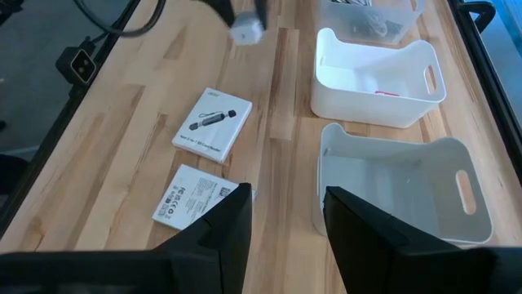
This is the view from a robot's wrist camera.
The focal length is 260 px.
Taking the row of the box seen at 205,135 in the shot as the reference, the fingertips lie below it.
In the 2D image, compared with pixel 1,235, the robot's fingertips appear higher.
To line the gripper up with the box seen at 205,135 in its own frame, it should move 4.0 inches to the left and 2.7 inches down.
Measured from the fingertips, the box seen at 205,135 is 12.3 inches away.
